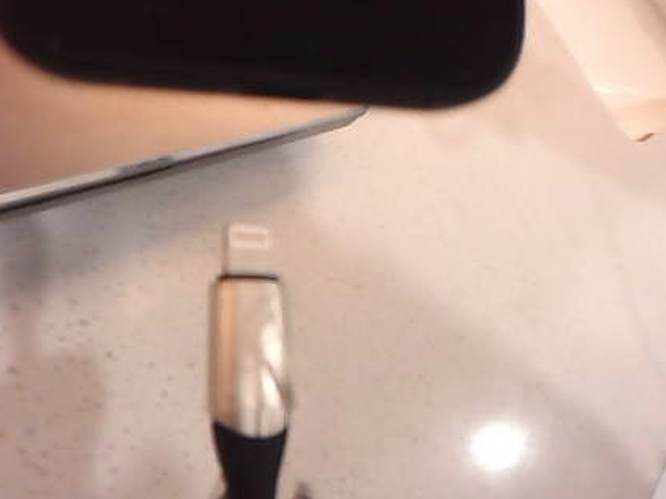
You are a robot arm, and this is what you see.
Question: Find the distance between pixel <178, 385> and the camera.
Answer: 192 millimeters.

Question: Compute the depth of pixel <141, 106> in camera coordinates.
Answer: 198 millimeters.

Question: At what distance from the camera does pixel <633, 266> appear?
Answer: 434 millimeters.

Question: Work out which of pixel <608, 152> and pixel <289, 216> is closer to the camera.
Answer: Pixel <289, 216>.

